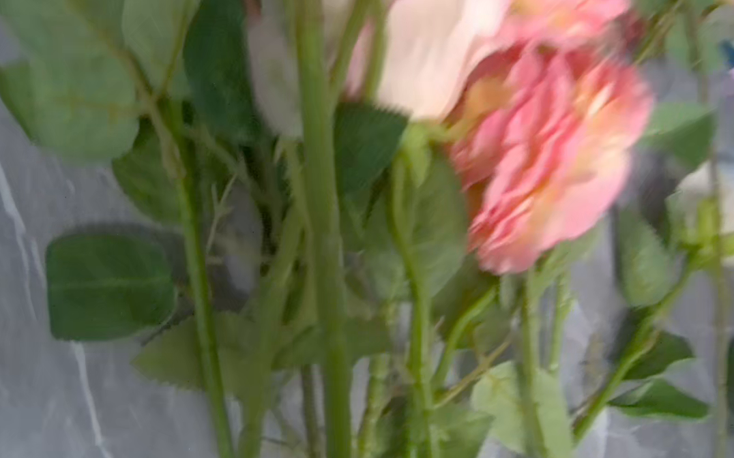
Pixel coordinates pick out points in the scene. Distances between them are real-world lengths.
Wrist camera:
Distance (the spot at pixel column 252, row 234, the spot at pixel column 153, row 446):
7.1 centimetres
the spot at pixel column 116, row 432 distance from viewpoint:
13.9 centimetres
deeper of the spot at pixel column 453, row 39 and the spot at pixel column 252, row 234:
the spot at pixel column 252, row 234
lens-to-spot at pixel column 109, row 113 distance:
13.0 centimetres
